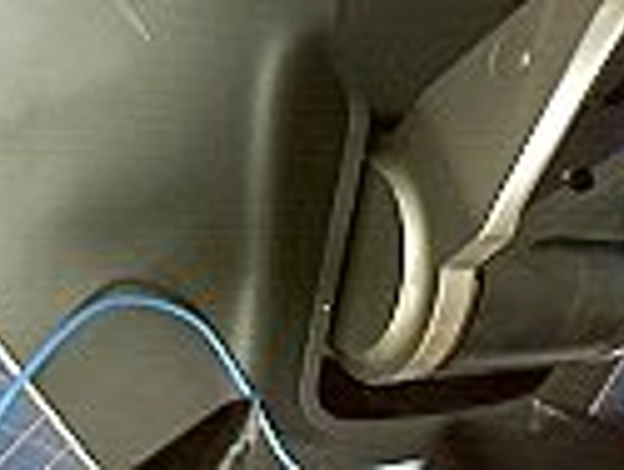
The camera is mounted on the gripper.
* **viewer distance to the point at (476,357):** 20.2 centimeters
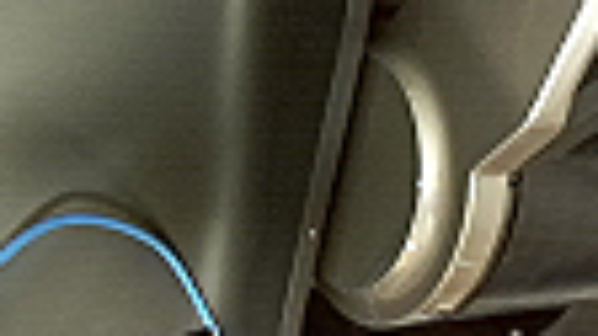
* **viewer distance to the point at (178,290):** 21.2 centimeters
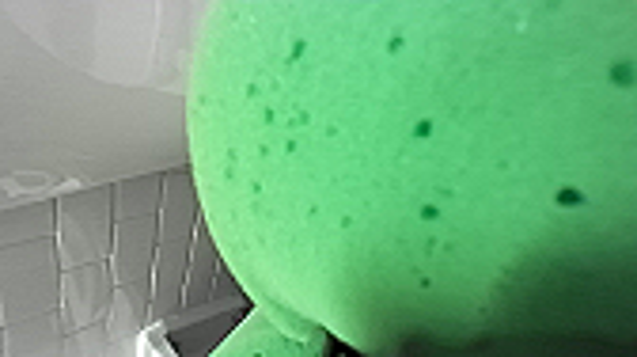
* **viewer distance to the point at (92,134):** 34.3 centimeters
